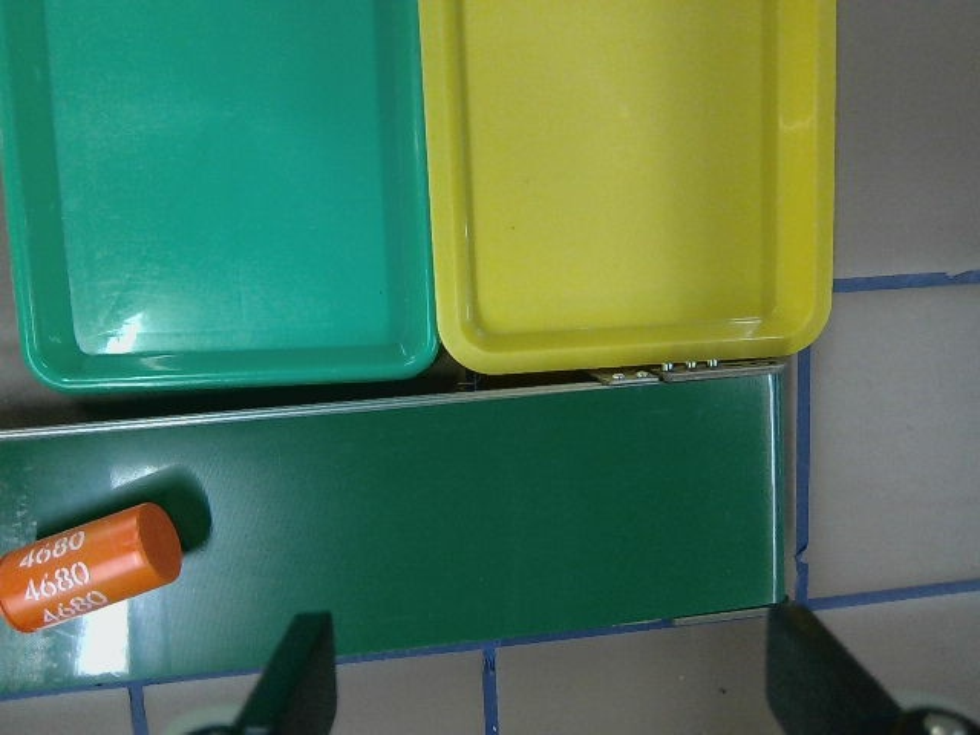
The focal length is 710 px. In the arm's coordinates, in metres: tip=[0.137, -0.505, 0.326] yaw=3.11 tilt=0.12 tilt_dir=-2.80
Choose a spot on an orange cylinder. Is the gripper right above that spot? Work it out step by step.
Orange cylinder: pixel (72, 573)
Going straight down, the gripper lands at: (467, 437)
Error right in the picture: about -0.216 m
Error up in the picture: about -0.063 m
Picture right, in the arm's axes = (cos(yaw), sin(yaw)) = (cos(3.11), sin(3.11)) = (-1.000, 0.032)
Picture up, in the arm's axes = (-sin(yaw), cos(yaw)) = (-0.032, -1.000)
Move = error right * picture right + error up * picture up = -0.216 * (-1.000, 0.032) + (-0.063) * (-0.032, -1.000) = (0.218, 0.056) m
Goal = tip + move = (0.137, -0.505) + (0.218, 0.056) = (0.355, -0.449) m
Length of the move = sqrt(0.218^2 + 0.056^2) = 0.225 m
Lined up (within 0.02 m)? 0.225 >= 0.02, so no
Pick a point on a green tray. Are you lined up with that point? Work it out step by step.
Green tray: pixel (216, 156)
Going straight down, the gripper lands at: (467, 437)
Error right in the picture: about -0.149 m
Error up in the picture: about 0.173 m
Picture right, in the arm's axes = (cos(yaw), sin(yaw)) = (cos(3.11), sin(3.11)) = (-1.000, 0.032)
Picture up, in the arm's axes = (-sin(yaw), cos(yaw)) = (-0.032, -1.000)
Move = error right * picture right + error up * picture up = -0.149 * (-1.000, 0.032) + 0.173 * (-0.032, -1.000) = (0.143, -0.178) m
Goal = tip + move = (0.137, -0.505) + (0.143, -0.178) = (0.280, -0.683) m
Length of the move = sqrt(0.143^2 + (-0.178)^2) = 0.228 m
Lined up (within 0.02 m)? 0.228 >= 0.02, so no
